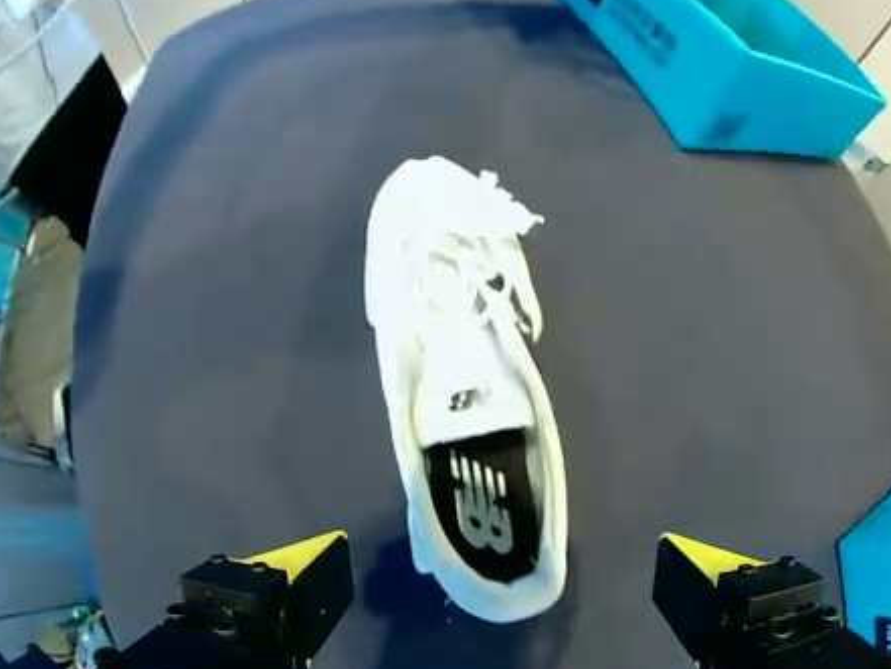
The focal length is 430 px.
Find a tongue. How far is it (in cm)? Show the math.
Position in the image: (469, 395)
Edges: (417, 395), (516, 376)
Apparent size = sqrt((516 - 417)^2 + (395 - 376)^2) = 101 px
True size ≈ 4.6 cm
Depth = focal length * true size / apparent size = 430 * 4.6 / 101 = 19.6 cm
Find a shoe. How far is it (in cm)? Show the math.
Position in the image: (451, 308)
Edges: (384, 397), (543, 382)
Apparent size = sqrt((543 - 384)^2 + (397 - 382)^2) = 160 px
True size ≈ 7.5 cm
Depth = focal length * true size / apparent size = 430 * 7.5 / 160 = 20.2 cm
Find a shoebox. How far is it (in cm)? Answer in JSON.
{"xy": [734, 69], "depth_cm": 24.7}
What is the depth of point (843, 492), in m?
0.29
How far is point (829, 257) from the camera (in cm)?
35.3
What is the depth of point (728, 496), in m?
0.28
